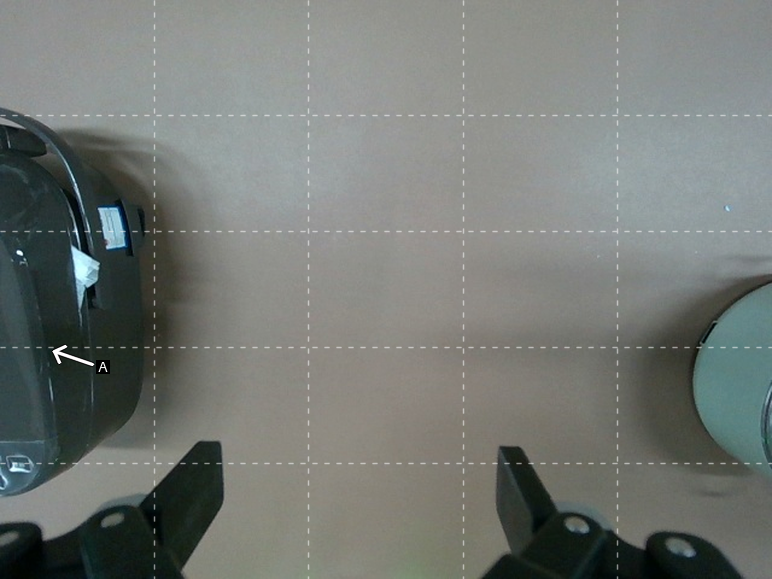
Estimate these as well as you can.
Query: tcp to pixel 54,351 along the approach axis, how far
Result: around 0.273 m
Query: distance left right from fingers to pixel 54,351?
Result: left 0.307 m
